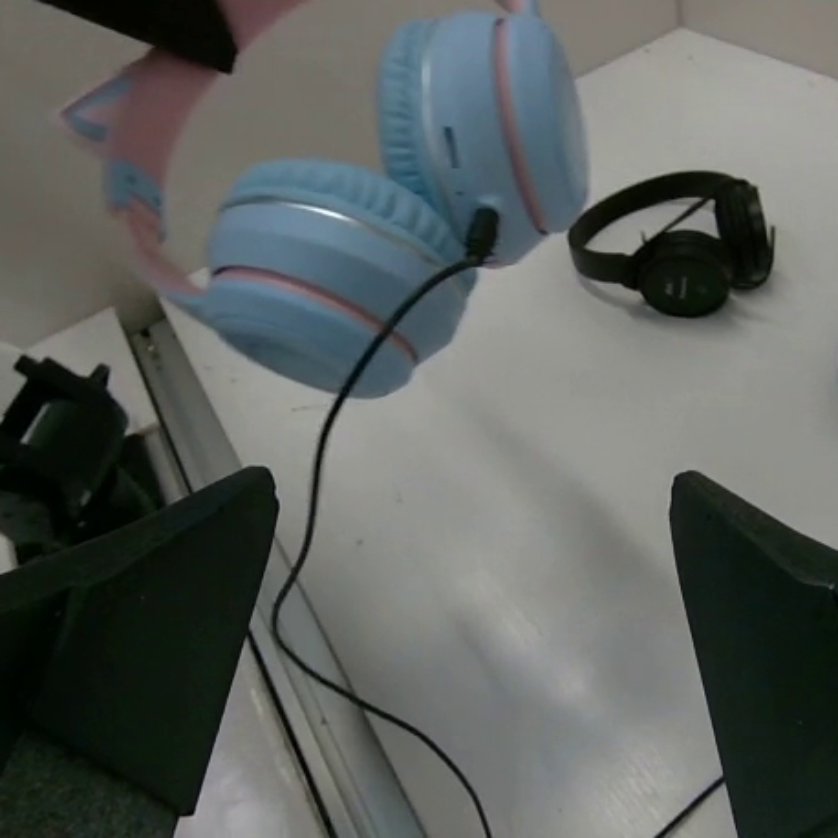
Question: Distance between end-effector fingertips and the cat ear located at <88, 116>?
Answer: approximately 24.7 centimetres

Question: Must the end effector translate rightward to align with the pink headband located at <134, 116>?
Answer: no

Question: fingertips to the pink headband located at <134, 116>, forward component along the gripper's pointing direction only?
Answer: approximately 18.9 centimetres

